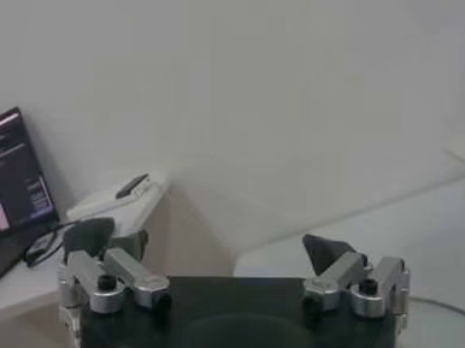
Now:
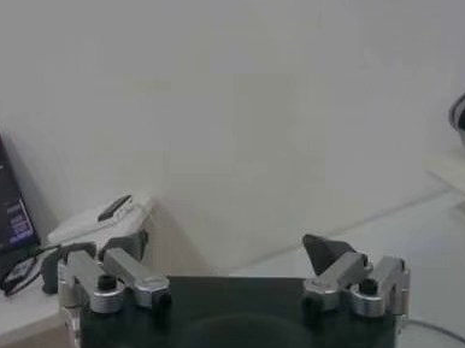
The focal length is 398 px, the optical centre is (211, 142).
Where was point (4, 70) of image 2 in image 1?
[25, 50]
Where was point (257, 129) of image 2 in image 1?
[273, 110]
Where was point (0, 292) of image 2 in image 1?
[23, 263]
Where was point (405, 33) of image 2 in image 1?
[426, 14]
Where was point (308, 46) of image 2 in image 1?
[327, 27]
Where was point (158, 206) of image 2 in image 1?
[174, 186]
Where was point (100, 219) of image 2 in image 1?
[118, 197]
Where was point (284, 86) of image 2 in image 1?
[302, 67]
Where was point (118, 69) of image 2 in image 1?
[136, 49]
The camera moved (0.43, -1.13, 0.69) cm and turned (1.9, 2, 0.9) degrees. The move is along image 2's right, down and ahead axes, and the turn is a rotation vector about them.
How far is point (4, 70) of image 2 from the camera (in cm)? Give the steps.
Match in image 1: (25, 50)
Lens distortion: small
With the camera's turn undone = (25, 50) rotated by (-1.9, -2, -0.9) degrees = (8, 65)
Disparity in y = 65 − 70 = -5 px, too small to triangulate
Estimated depth ≈ 77.2 cm
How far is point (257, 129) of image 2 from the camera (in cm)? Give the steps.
Match in image 1: (273, 110)
Lens distortion: small
With the camera's turn undone = (273, 110) rotated by (-1.9, -2, -0.9) degrees = (258, 123)
Disparity in y = 123 − 129 = -6 px, too small to triangulate
Estimated depth ≈ 72.2 cm
